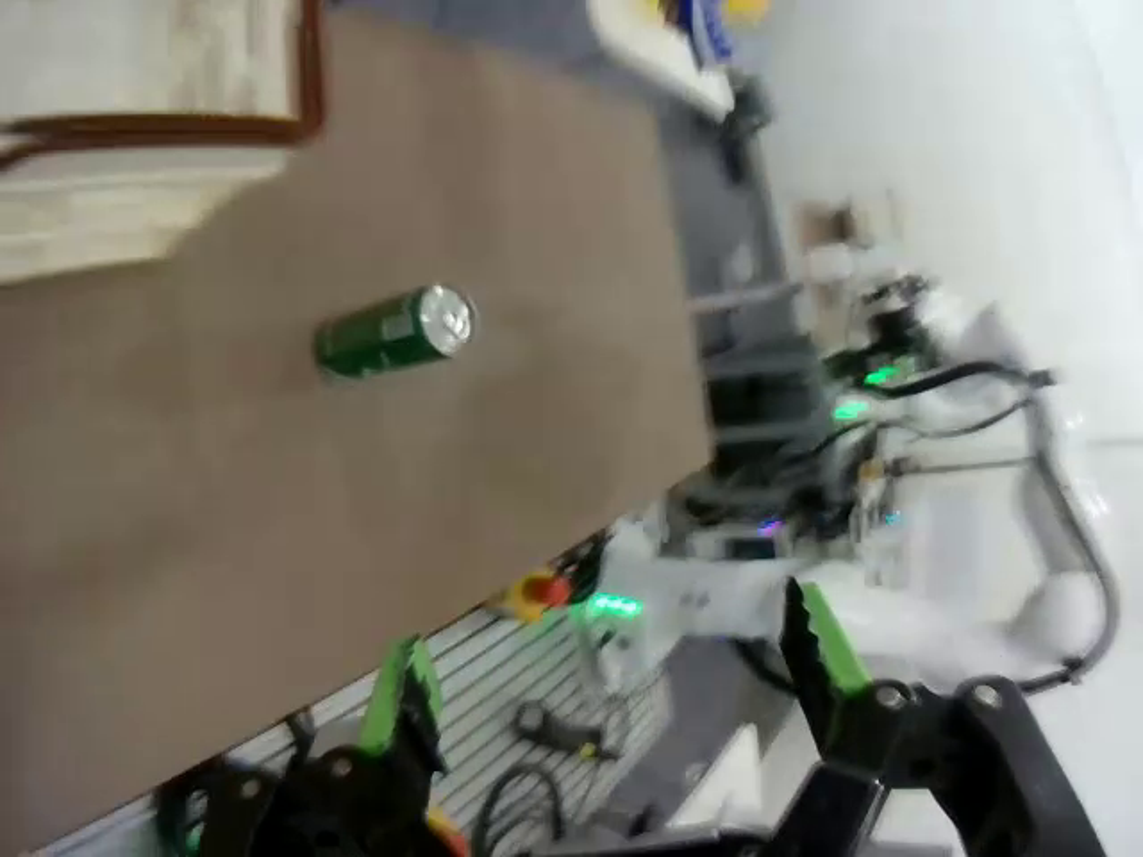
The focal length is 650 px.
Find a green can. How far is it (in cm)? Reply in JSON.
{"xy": [395, 332], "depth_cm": 41.3}
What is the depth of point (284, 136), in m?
0.241
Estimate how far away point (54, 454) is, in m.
0.306
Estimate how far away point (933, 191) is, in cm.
313.1
